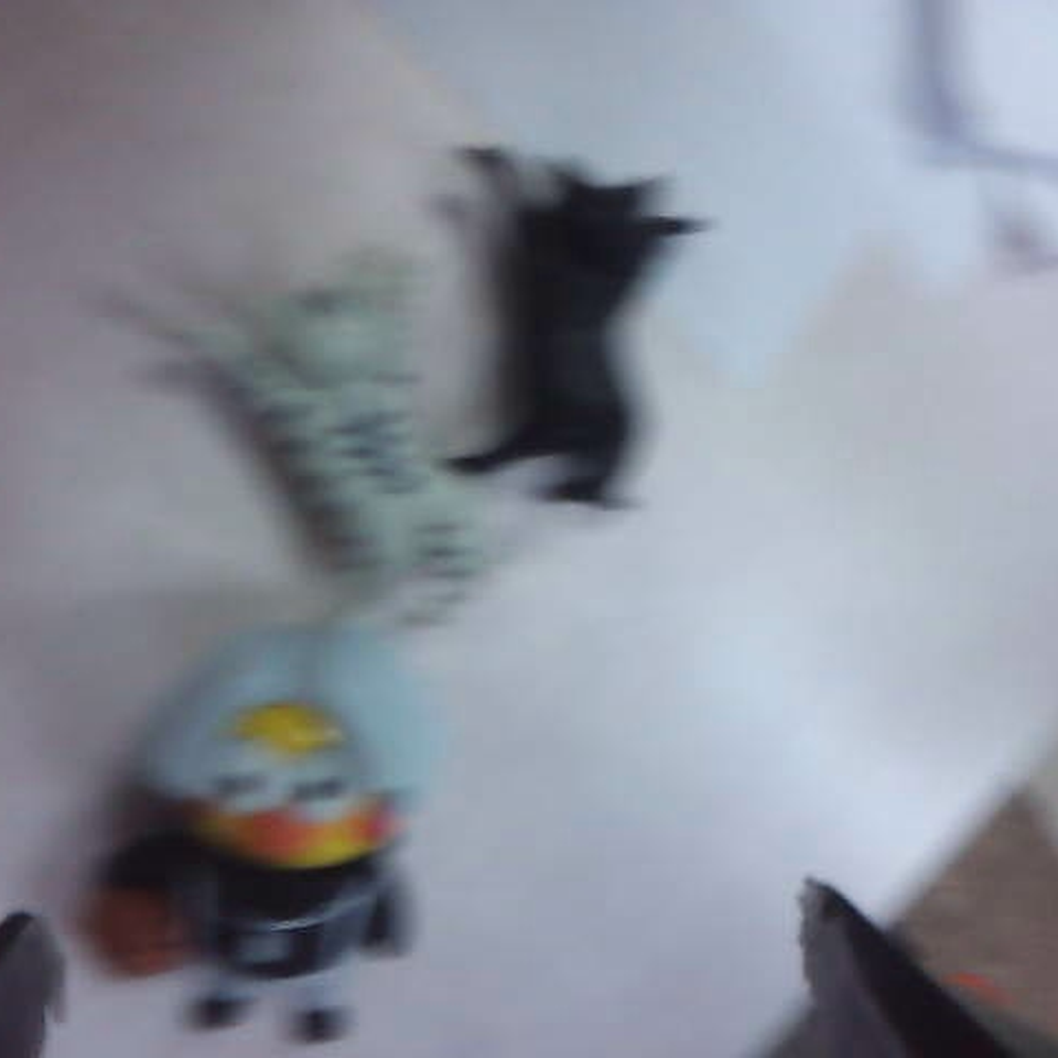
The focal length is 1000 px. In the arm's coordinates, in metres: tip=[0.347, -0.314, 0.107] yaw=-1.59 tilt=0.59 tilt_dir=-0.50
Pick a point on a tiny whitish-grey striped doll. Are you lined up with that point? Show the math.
Tiny whitish-grey striped doll: pixel (316, 364)
Going straight down, the gripper lands at: (355, 808)
Offset right in the image ~ -0.005 m
Offset up in the image ~ 0.064 m
Image right, in the arm's axes = (cos(yaw), sin(yaw)) = (cos(-1.59), sin(-1.59)) = (-0.019, -1.000)
Image up, in the arm's axes = (-sin(yaw), cos(yaw)) = (1.000, -0.019)
Move = offset right * image right + offset up * image up = -0.005 * (-0.019, -1.000) + 0.064 * (1.000, -0.019) = (0.064, 0.004) m
New position = tip + move = (0.347, -0.314) + (0.064, 0.004) = (0.411, -0.310) m
Length of the move = sqrt(0.064**2 + 0.004**2) = 0.064 m
Lined up (within 0.02 m)? 0.064 >= 0.02, so no
